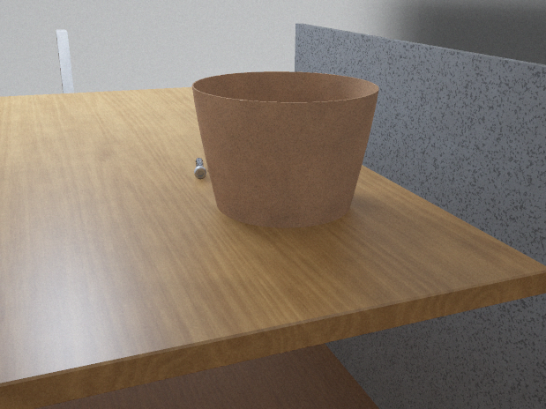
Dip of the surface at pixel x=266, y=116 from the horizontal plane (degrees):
84
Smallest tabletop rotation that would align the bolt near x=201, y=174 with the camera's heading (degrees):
8
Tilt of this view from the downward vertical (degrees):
69
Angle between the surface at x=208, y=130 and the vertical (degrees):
9
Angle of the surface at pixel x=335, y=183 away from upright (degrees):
11
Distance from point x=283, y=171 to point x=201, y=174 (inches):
10.0
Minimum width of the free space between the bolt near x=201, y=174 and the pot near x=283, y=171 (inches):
2.3
